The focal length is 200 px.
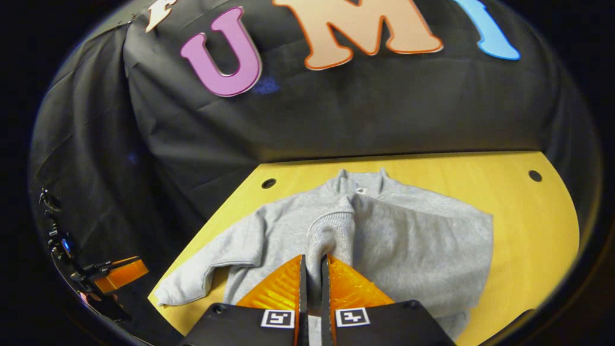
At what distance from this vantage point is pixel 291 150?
0.610 meters

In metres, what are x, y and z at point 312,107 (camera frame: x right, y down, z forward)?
(0.013, -0.203, 0.490)

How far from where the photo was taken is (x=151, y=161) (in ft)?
2.018

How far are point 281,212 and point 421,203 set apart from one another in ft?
1.082

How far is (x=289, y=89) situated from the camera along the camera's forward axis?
0.471 metres

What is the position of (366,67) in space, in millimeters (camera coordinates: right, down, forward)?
(137, -288, 376)

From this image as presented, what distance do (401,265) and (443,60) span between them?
1.621ft

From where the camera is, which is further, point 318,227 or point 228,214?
point 228,214

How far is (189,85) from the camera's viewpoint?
48.8 centimetres

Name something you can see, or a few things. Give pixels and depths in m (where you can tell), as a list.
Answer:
- sleeve cuff [331, 228]: 0.145 m
- sweatshirt [408, 244]

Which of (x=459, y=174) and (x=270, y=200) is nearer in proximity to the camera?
(x=459, y=174)

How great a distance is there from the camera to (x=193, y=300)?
27.0cm

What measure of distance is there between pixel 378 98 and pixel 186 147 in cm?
68.1

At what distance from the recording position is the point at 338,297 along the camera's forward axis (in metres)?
0.076

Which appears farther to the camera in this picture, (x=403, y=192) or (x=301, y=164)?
(x=301, y=164)

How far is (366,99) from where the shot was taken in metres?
0.430

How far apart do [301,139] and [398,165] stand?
0.297 metres

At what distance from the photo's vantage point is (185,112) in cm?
54.0
